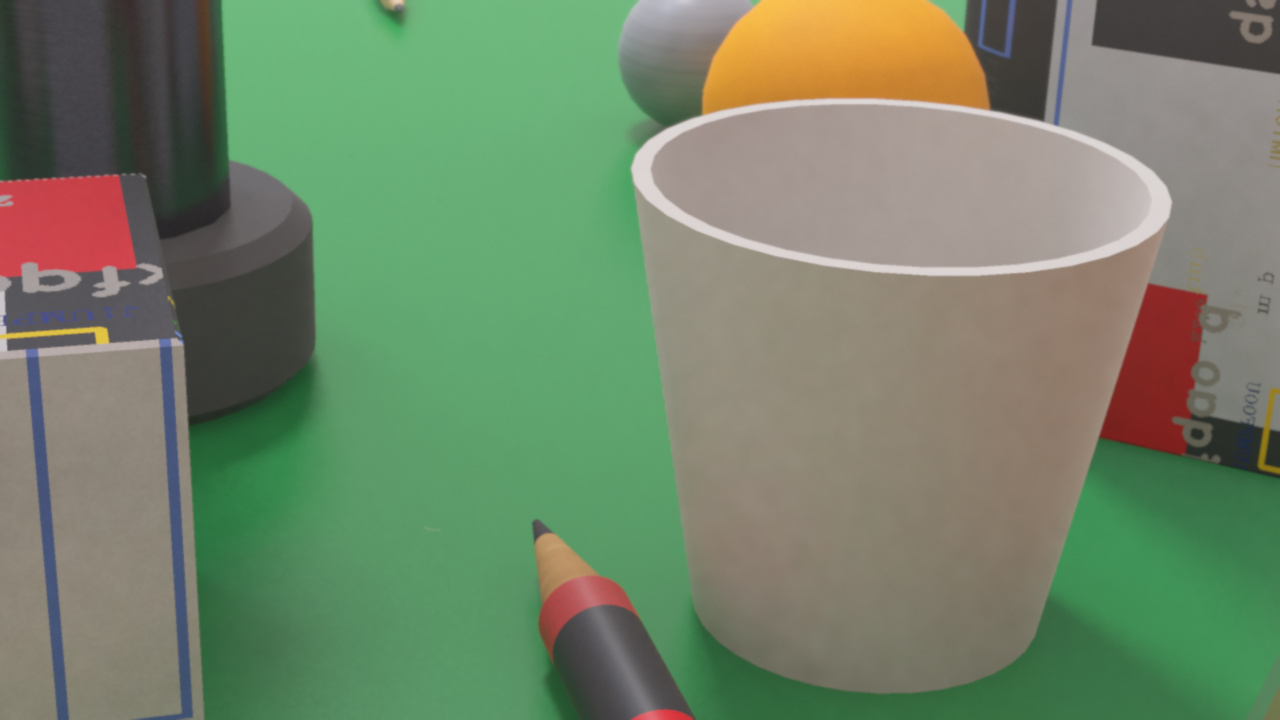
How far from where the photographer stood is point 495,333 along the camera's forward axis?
0.489m

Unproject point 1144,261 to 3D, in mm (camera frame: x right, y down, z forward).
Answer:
(76, -15, 336)

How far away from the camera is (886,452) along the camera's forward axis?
33.3 centimetres

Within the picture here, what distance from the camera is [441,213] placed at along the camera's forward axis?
22.01 inches

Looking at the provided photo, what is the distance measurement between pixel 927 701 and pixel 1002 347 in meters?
0.066

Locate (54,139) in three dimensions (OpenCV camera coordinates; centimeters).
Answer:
(-11.2, -4.2, 42.6)

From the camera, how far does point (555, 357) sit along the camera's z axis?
1.570 feet

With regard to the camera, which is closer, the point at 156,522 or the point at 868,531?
the point at 156,522

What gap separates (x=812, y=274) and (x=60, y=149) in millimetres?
175

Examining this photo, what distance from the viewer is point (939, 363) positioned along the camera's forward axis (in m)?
0.324

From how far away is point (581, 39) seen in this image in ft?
2.336

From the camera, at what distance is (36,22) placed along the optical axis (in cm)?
41.8

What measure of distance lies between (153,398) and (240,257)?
134 mm

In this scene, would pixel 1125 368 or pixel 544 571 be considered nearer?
pixel 544 571

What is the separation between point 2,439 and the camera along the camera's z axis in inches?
11.81

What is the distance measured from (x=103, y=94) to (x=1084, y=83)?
0.613 feet
